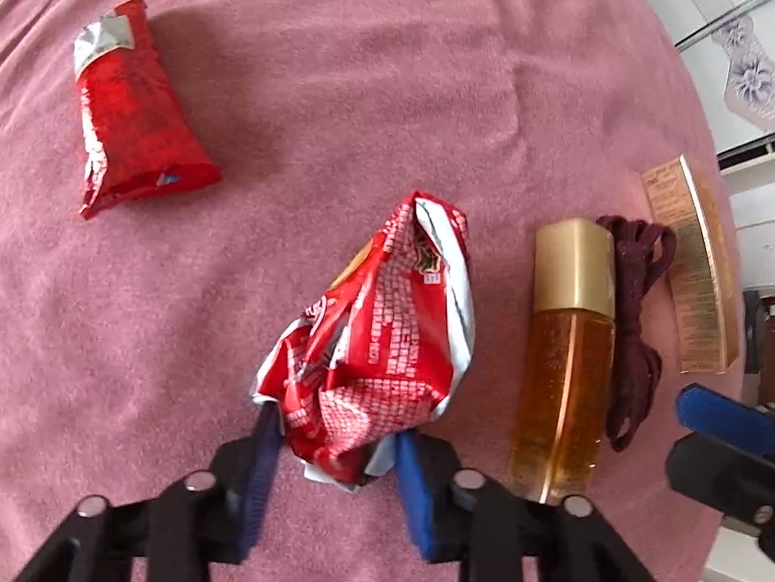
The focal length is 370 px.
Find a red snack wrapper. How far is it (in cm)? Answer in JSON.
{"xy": [372, 362], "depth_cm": 9.1}
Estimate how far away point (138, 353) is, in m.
0.108
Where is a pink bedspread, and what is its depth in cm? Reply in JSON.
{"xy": [40, 357], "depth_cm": 10.1}
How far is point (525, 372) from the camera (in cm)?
12.8
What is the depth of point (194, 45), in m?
0.114
